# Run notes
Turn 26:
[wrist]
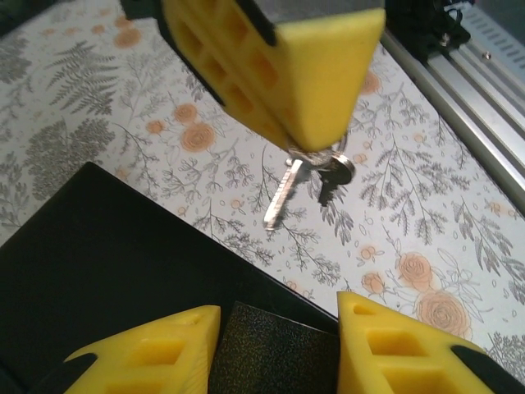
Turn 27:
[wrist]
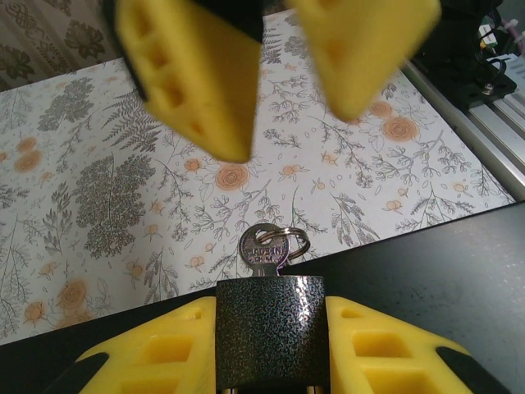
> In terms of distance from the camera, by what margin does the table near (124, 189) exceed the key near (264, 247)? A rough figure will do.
11 inches.
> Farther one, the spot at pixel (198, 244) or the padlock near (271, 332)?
The spot at pixel (198, 244).
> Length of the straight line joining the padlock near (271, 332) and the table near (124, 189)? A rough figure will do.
14 inches.
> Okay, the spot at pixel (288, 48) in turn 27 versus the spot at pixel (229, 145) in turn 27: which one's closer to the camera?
The spot at pixel (229, 145) in turn 27.
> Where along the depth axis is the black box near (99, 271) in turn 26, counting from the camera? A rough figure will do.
4 inches.
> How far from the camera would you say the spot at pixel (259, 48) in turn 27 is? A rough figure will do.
5 inches.
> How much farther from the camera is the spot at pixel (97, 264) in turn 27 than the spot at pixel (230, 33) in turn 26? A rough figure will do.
10 inches.
